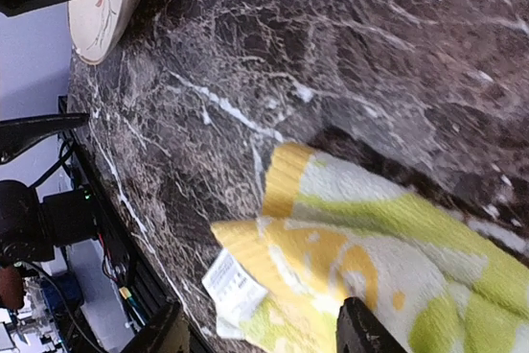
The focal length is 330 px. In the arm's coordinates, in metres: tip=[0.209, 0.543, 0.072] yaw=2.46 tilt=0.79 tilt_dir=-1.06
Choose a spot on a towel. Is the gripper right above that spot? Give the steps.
Towel: pixel (339, 233)
Spot straight below the gripper: (303, 287)
Offset right in the picture ≈ 0.008 m
Offset up in the picture ≈ 0.021 m
Picture right, in the arm's axes = (cos(yaw), sin(yaw)) = (cos(2.46), sin(2.46)) = (-0.777, 0.630)
Picture up, in the arm's axes = (-sin(yaw), cos(yaw)) = (-0.630, -0.777)
Move = offset right × picture right + offset up × picture up = 0.008 × (-0.777, 0.630) + 0.021 × (-0.630, -0.777) = (-0.019, -0.011) m
Target = tip + move = (0.209, 0.543) + (-0.019, -0.011) = (0.190, 0.532) m
Distance to move = √((-0.019)² + (-0.011)²) = 0.022 m
Lined up (within 0.02 m)? 0.022 ≥ 0.02, so no
